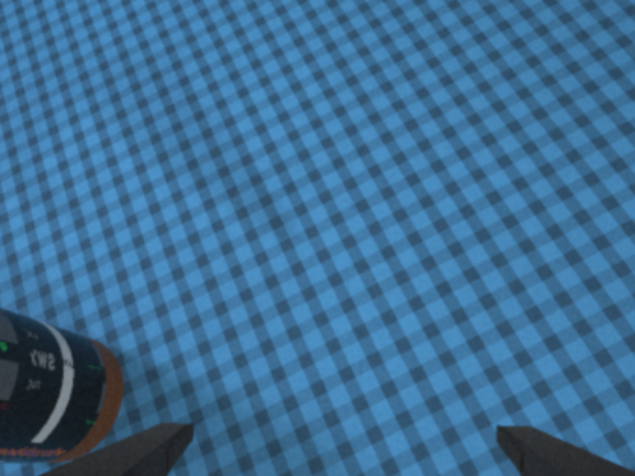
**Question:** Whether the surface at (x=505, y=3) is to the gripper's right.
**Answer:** yes

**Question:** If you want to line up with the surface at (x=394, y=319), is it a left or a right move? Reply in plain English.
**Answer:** Relative to the gripper, the surface at (x=394, y=319) is on the right.

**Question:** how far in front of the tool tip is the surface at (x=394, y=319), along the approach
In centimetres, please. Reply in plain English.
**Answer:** Measured along the approach axis, the fingertips are short of the surface at (x=394, y=319) by 12.0 centimetres.

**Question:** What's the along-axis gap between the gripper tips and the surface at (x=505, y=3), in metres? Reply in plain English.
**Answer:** The forward offset of the surface at (x=505, y=3) from the gripper's fingertips along the gripper's pointing direction is 0.173 metres.

